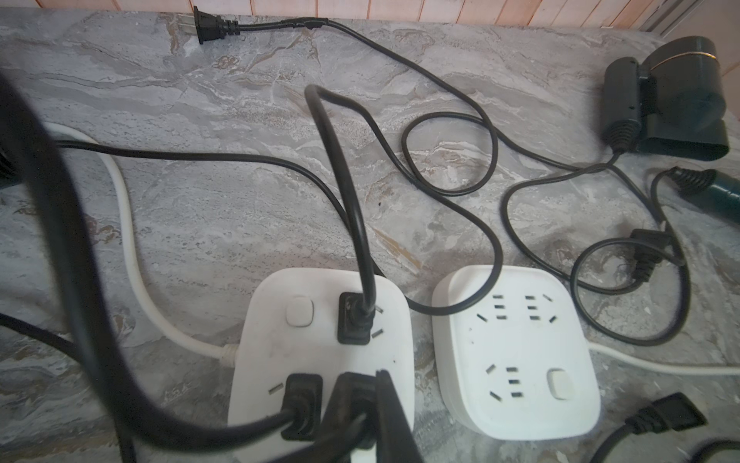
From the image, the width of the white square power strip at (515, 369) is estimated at 0.101 m.
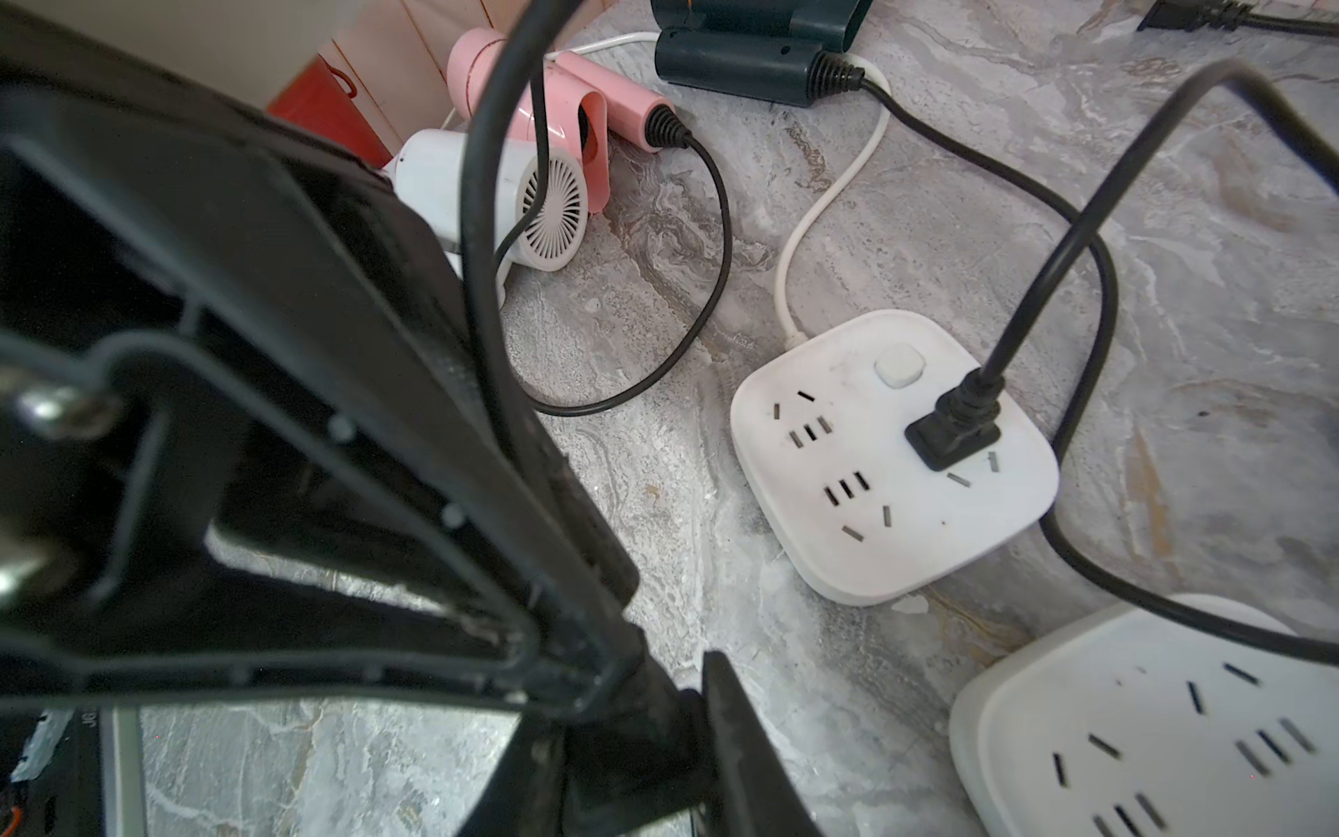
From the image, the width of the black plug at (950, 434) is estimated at 0.037 m.
